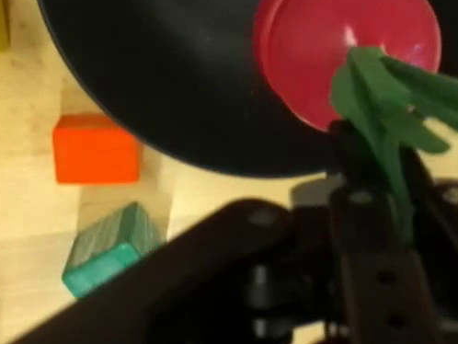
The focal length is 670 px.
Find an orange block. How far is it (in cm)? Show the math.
Pixel: (97, 148)
Edge pixels: (53, 149), (140, 149)
Apparent span = 140 - 53 = 87 px
True span ≈ 3.9 cm
Depth = focal length × true span / apparent span = 670 × 3.9 / 87 = 30.0 cm
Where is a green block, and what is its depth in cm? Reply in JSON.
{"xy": [121, 237], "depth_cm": 30.5}
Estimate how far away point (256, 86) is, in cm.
30.4
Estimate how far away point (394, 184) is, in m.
0.140
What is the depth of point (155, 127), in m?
0.262
